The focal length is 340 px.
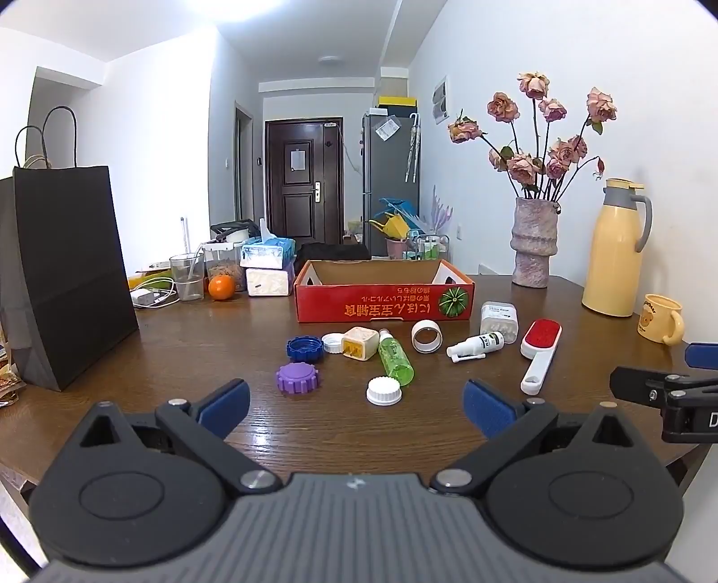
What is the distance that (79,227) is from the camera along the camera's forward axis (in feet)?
1.30

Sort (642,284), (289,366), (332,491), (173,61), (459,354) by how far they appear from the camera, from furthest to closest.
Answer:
(173,61) > (642,284) > (459,354) > (289,366) > (332,491)

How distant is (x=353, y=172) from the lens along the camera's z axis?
15.440 feet

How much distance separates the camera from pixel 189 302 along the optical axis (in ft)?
2.32

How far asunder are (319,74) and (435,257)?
3.40m

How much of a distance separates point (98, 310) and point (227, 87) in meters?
3.38

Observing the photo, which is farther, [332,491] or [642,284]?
[642,284]

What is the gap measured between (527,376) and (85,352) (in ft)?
2.11

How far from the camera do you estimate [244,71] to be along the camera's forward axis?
3274 millimetres

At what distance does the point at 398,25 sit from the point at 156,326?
122.21 inches

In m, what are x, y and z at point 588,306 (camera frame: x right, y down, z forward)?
(0.545, 0.017, 0.657)

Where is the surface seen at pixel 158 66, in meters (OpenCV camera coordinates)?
(-1.906, -2.229, 2.201)

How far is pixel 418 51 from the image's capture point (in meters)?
2.69

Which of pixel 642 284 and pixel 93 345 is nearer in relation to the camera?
pixel 93 345

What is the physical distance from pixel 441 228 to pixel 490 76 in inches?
51.22

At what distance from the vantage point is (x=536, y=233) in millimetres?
766

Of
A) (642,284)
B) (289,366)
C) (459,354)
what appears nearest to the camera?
(289,366)

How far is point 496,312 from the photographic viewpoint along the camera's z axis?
527 mm

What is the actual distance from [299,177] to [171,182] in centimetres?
239.4

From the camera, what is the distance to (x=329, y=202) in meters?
4.84

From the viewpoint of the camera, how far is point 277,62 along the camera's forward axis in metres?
3.30

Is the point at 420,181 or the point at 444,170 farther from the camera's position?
the point at 420,181

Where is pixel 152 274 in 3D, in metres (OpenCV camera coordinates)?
(-0.546, -0.067, 0.778)
